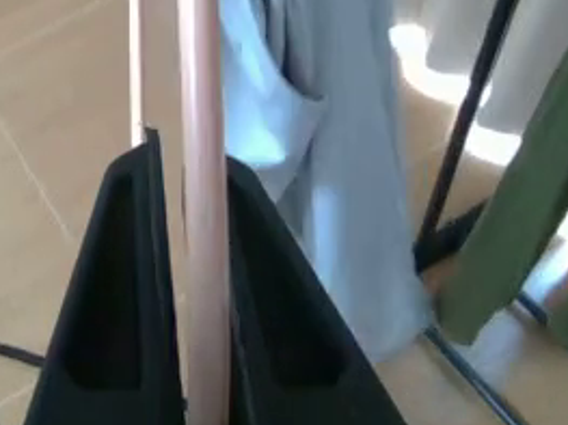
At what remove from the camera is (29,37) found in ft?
5.247

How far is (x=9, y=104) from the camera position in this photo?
59.46 inches

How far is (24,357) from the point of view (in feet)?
3.976

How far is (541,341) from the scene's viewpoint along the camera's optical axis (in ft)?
3.945

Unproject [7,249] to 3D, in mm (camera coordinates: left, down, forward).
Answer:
(551, 75, 1337)

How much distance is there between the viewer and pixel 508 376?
1.181m

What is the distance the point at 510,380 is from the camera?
1177 mm

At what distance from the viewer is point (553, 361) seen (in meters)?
1.187

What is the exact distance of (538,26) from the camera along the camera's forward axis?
1178 mm

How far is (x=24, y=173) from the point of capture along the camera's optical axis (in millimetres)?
1419
